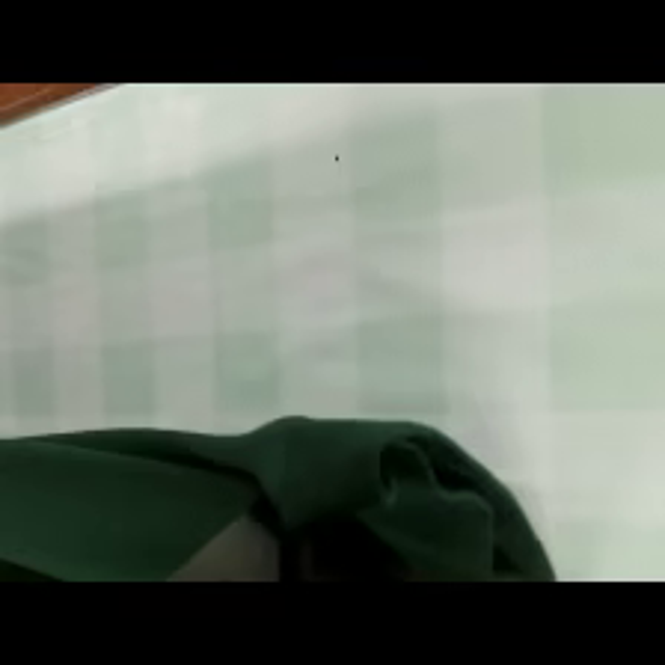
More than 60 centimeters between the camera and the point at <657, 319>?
No
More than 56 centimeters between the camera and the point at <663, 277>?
No
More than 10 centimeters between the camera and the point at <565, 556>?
Yes
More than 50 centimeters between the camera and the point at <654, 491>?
No
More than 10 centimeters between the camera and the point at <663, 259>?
Yes
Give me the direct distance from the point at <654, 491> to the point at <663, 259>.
8.0 centimeters
